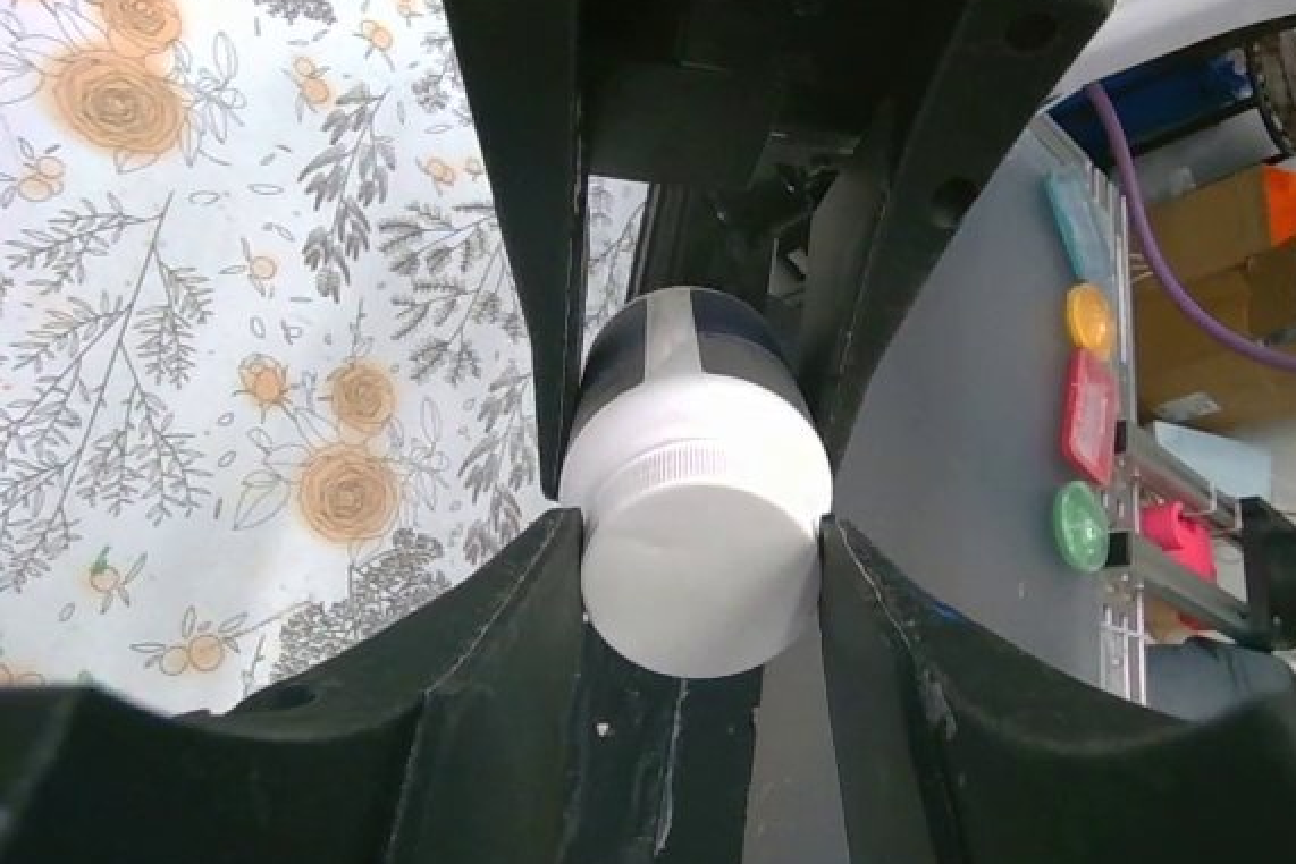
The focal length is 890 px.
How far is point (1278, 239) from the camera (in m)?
2.03
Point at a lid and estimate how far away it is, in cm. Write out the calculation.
Position in the image: (1081, 522)
Endpoints: (1081, 481), (1081, 570)
Apparent span = 570 - 481 = 89 px
True span ≈ 7.3 cm
Depth = focal length * true span / apparent span = 890 * 7.3 / 89 = 73.0 cm
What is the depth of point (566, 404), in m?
0.18
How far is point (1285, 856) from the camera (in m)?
0.03
